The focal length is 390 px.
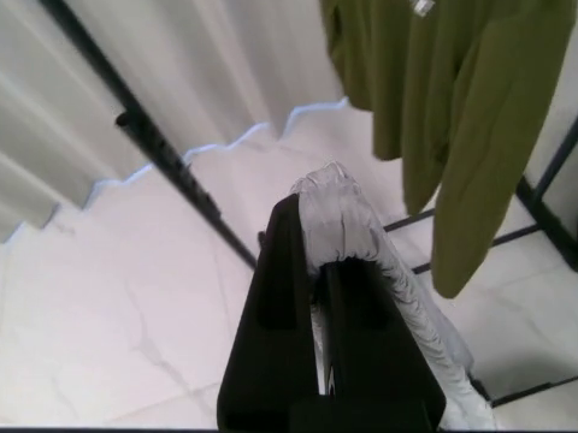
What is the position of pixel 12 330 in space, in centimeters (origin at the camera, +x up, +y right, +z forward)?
(-38.6, -93.5, 127.3)

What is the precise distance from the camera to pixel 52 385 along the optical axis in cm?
114.0

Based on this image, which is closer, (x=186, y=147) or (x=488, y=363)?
(x=488, y=363)

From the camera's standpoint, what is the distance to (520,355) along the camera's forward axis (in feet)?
3.02

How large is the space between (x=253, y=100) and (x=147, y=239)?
23.36 inches

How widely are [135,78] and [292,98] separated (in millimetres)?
515

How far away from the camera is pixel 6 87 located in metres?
1.06

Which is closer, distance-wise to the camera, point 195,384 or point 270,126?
point 195,384

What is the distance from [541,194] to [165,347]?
1.10 m

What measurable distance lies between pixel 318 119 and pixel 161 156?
0.92 meters

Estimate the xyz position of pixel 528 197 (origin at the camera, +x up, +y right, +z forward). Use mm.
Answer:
(50, 633, 1056)

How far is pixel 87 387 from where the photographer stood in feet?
3.66

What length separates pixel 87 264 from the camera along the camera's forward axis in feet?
4.38

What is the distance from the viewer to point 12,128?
1.17 m

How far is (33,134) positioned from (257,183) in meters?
0.74

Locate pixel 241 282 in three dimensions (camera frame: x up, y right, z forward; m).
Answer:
(-0.196, -0.141, 1.164)

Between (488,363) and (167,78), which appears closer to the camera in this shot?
(488,363)

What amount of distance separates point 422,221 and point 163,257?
0.81m

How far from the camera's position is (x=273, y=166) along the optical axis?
133.8cm

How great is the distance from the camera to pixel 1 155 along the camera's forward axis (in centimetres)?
118.0

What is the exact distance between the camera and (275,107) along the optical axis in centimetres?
132.0
